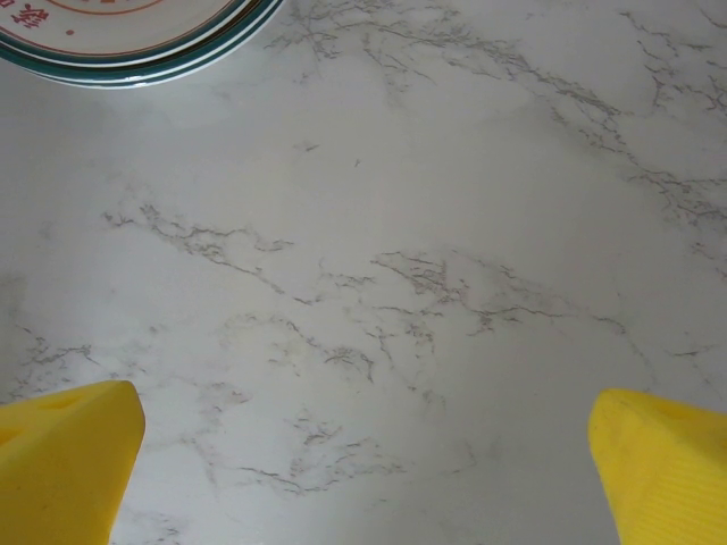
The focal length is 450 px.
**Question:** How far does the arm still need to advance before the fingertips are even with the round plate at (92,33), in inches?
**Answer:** approximately 6.5 inches

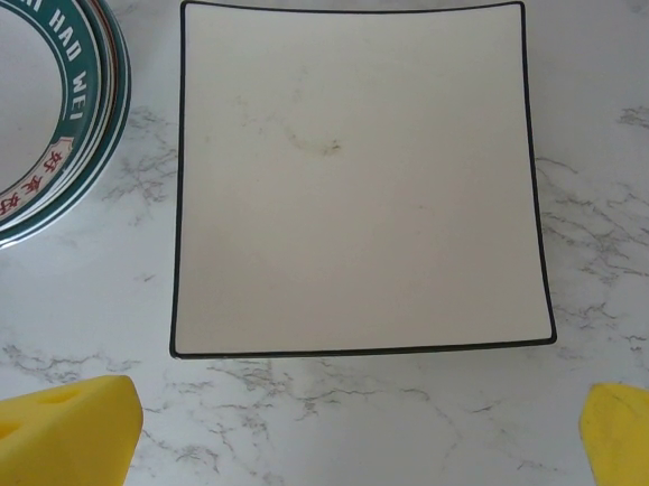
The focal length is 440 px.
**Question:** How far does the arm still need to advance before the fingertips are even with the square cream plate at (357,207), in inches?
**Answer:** approximately 7.5 inches

